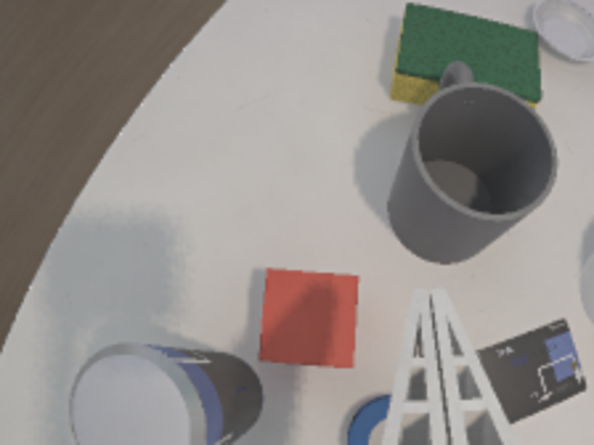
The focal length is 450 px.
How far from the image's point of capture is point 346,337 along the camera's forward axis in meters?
0.22

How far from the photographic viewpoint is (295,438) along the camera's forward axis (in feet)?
0.82

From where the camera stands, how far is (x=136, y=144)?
31.6 centimetres

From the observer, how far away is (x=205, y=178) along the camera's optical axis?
303mm

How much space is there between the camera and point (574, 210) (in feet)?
0.91

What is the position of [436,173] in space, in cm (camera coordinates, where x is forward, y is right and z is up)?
(28.8, 9.3, 3.3)

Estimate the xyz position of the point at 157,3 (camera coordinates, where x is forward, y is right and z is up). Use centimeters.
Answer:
(158.0, -58.5, 84.2)

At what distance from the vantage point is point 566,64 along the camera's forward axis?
12.42 inches

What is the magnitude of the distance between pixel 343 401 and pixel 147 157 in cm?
21.2

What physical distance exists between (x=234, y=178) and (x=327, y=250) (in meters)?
0.08

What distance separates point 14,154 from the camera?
56.16 inches

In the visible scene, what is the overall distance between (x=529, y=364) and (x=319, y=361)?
0.14 metres

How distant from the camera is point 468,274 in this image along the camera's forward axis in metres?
0.27
